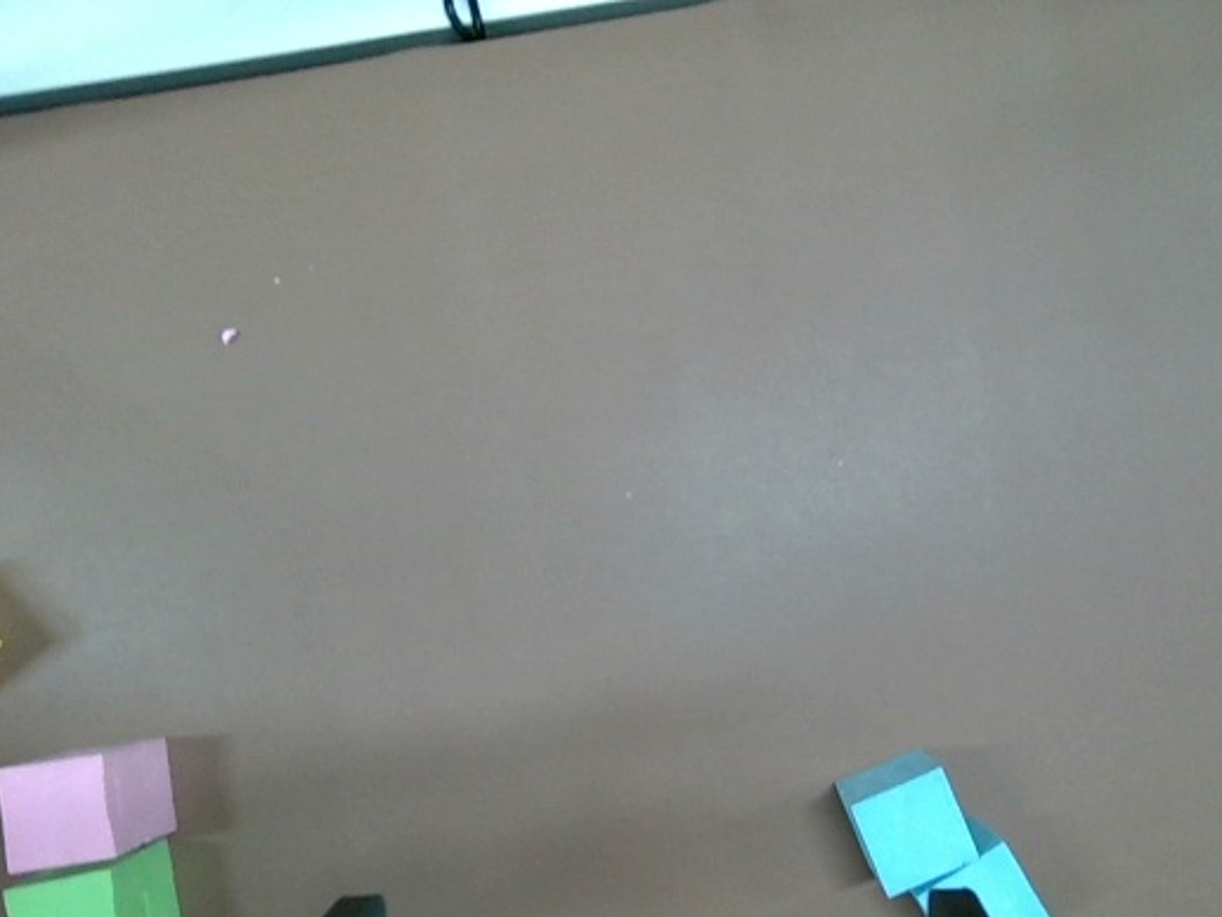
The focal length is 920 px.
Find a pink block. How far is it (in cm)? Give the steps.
Location: (79, 809)
Edge pixels: (77, 755), (98, 862)
Size in the image = √((98 - 77)² + (862 - 755)²) = 109 px
True size ≈ 6.1 cm
Depth = focal length × true size / size in the image = 920 × 6.1 / 109 = 51.5 cm
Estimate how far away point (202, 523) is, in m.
0.573
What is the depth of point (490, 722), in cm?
57.9
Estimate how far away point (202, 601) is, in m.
0.573
